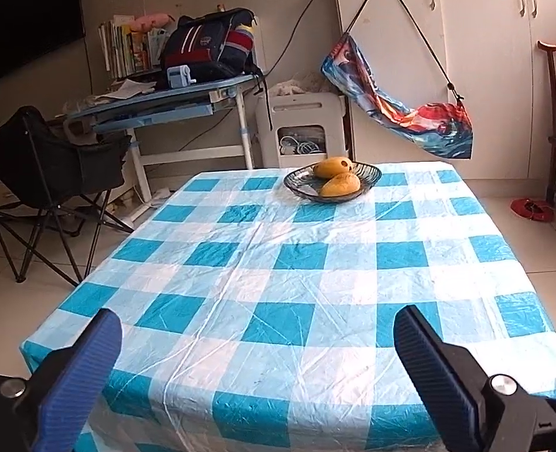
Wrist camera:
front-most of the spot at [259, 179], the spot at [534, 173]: The spot at [259, 179]
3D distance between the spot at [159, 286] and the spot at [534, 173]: 1.565 metres
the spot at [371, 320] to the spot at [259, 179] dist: 0.402 metres
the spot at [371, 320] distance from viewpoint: 0.290 metres
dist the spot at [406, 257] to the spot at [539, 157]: 1.356 metres
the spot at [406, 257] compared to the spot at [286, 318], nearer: The spot at [286, 318]
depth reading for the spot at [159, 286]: 0.375 metres
